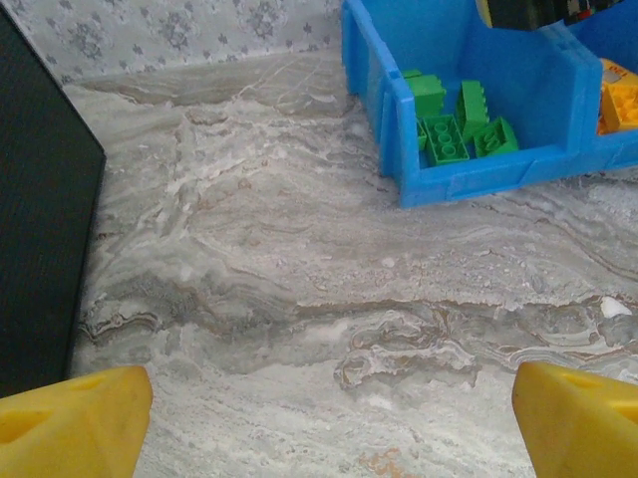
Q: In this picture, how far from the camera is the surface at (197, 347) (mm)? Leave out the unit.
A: 307
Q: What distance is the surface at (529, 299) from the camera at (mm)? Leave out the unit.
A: 314
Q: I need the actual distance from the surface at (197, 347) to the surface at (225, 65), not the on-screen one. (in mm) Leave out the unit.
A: 386
